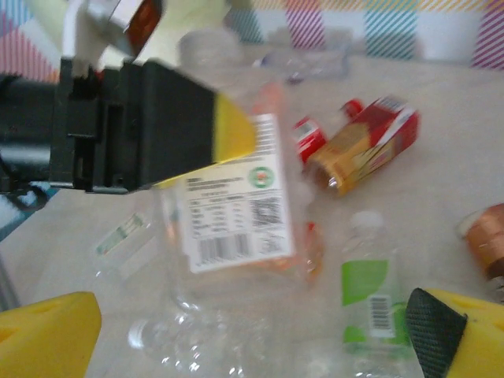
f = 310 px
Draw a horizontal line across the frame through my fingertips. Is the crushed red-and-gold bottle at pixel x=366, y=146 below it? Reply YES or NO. NO
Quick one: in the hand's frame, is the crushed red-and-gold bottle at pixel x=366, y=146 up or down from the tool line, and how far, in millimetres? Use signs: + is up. -43
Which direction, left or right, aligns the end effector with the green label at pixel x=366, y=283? right
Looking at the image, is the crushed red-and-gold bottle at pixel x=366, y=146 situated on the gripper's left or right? right
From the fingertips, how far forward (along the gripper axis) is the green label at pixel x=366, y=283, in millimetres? 141
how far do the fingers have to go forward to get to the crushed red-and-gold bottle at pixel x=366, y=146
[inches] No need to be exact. 11
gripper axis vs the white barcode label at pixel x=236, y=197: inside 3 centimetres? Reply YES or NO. YES
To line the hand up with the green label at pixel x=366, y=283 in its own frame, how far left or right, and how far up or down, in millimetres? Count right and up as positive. (103, -123)
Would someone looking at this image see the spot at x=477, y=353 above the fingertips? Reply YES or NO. NO
